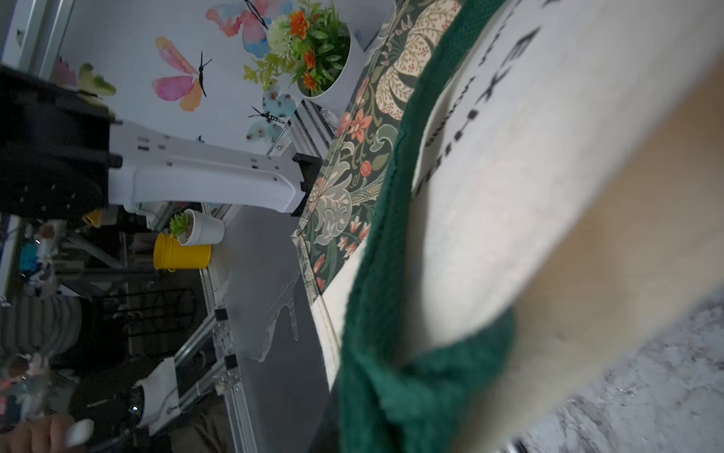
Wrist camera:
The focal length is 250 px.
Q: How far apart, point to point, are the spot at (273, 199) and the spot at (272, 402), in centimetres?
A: ~45 centimetres
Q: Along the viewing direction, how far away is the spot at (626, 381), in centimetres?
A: ~27 centimetres
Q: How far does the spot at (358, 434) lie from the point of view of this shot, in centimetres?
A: ~6 centimetres
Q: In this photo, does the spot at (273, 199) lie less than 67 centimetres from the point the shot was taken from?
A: yes
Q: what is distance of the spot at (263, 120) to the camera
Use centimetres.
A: ~61 centimetres
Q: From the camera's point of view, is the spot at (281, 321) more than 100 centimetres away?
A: no
